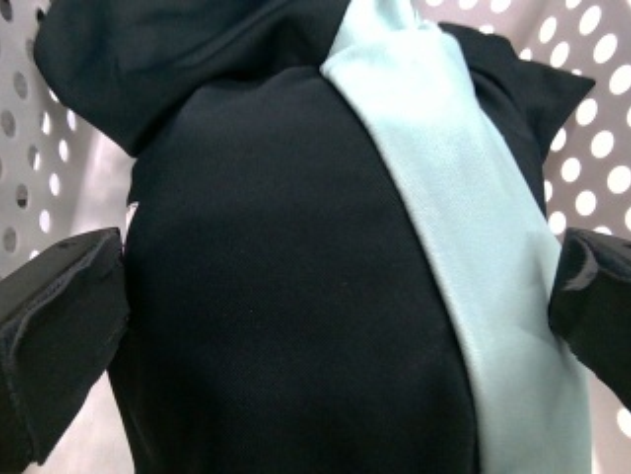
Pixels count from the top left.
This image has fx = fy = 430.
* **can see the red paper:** No
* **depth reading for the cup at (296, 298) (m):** Cup not found
